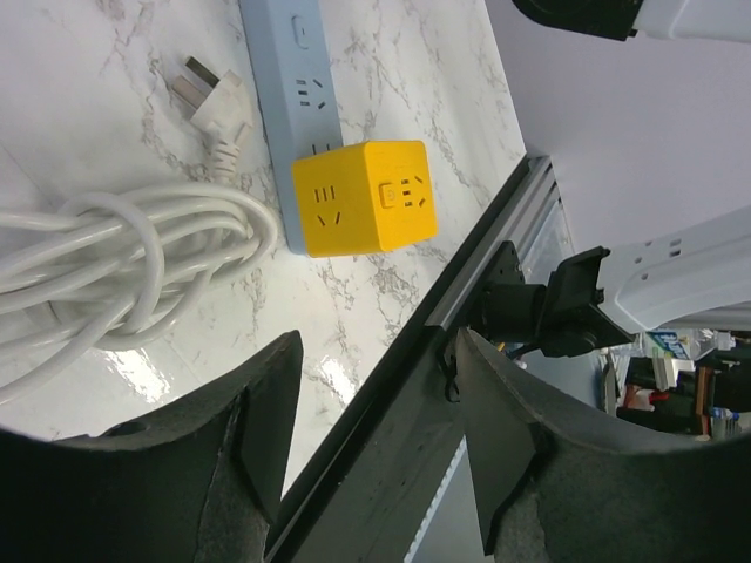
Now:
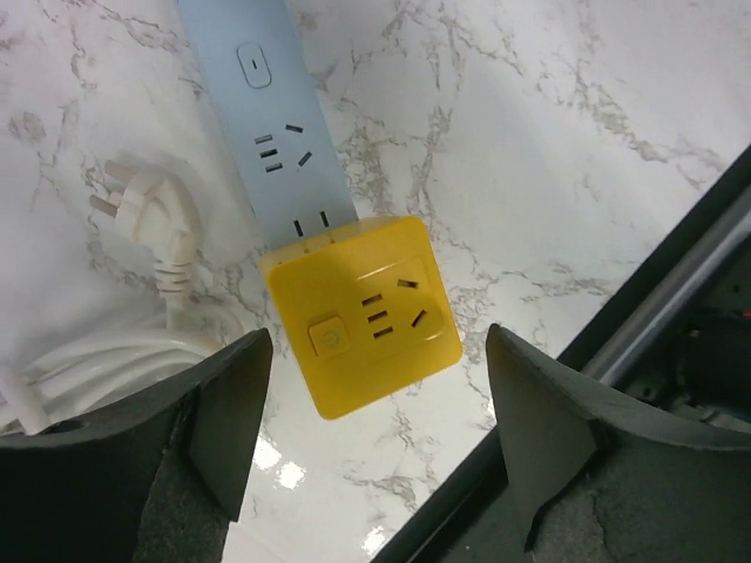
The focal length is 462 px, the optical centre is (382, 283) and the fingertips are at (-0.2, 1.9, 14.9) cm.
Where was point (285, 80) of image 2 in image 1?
[316, 50]
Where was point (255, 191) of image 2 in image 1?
[293, 115]
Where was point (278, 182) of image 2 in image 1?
[306, 114]
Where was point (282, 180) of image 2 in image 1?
[308, 113]
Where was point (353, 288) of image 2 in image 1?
[398, 171]
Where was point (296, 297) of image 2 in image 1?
[375, 164]
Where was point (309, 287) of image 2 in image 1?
[381, 161]
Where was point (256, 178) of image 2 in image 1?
[294, 106]
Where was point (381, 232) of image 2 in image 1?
[408, 143]
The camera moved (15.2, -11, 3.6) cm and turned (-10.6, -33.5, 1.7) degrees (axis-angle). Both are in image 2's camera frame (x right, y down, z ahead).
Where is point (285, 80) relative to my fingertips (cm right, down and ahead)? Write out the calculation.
Same point in image 1: (316, 50)
Lens distortion: small
With the camera's turn undone = (316, 50) rotated by (10.6, 33.5, -1.7) degrees = (601, -104)
Disparity in x = 601 - 285 = 316 px
Pixels from centre = 601 - 382 = 219 px
Depth = (focal length * move right - pixels from centre * move ahead) / disparity = (462 * 15.2 - 219 * 3.6) / 316 = (7022.4 - 788.4) / 316 = 6234 / 316 = 19.7 cm
Right of the camera: about -4.2 cm
Down from the camera: about -8.8 cm
From the fingertips = (right, down, depth) - fingertips = (-4.2, -8.8, 19.7) - (-0.2, 1.9, 14.9) = (-4.0, -10.7, 4.8) cm
Between the fingers? no
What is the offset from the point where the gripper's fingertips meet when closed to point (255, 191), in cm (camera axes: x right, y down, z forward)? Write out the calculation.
Same point in image 1: (293, 115)
Lens distortion: small
With the camera's turn undone = (293, 115) rotated by (10.6, 33.5, -1.7) degrees = (572, -8)
Disparity in x = 572 - 255 = 317 px
Pixels from centre = 572 - 382 = 190 px
Depth = (focal length * move right - pixels from centre * move ahead) / disparity = (462 * 15.2 - 190 * 3.6) / 317 = (7022.4 - 684) / 317 = 6338.4 / 317 = 20.0 cm
Right of the camera = (x - centre x) * depth / focal length = (255 - 382) * 20.0 / 462 = -5.5 cm
Down from the camera = (y - centre y) * depth / focal length = (191 - 283) * 20.0 / 462 = -4.0 cm
From the fingertips = (right, down, depth) - fingertips = (-5.5, -4.0, 20.0) - (-0.2, 1.9, 14.9) = (-5.3, -5.9, 5.1) cm
Between the fingers? no
